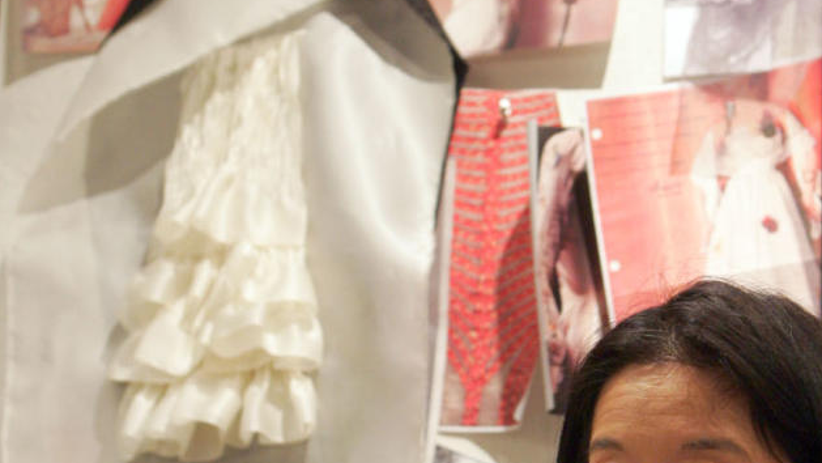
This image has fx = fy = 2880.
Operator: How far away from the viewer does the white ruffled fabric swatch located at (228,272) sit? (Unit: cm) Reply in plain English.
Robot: The white ruffled fabric swatch located at (228,272) is at a depth of 201 centimetres.
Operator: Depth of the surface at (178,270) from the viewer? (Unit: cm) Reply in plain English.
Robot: The distance from the camera to the surface at (178,270) is 204 centimetres.
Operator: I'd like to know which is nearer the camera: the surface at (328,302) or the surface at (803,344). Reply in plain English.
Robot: Between the surface at (328,302) and the surface at (803,344), the lens is nearest to the surface at (803,344).
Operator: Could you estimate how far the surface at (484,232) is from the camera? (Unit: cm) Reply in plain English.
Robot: The range from the camera to the surface at (484,232) is 207 centimetres.
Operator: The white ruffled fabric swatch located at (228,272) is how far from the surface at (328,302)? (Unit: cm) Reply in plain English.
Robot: The surface at (328,302) and the white ruffled fabric swatch located at (228,272) are 8 centimetres apart.
